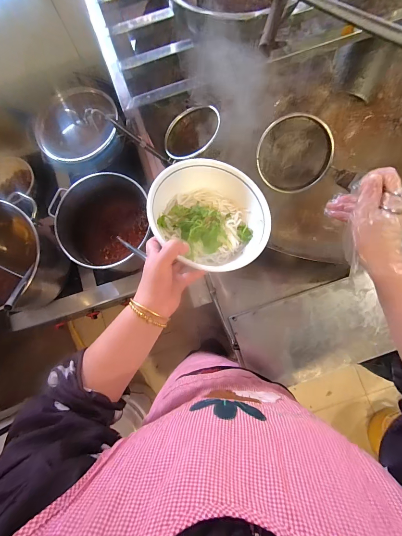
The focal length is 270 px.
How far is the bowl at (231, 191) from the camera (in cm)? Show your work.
Endpoints: (147, 215), (271, 215)
Actual span ≈ 20.1 cm
Span in pixels = 271 − 147 = 124 px
Depth = focal length × actual span / span in pixels = 270 × 20.1 / 124 = 43.8 cm
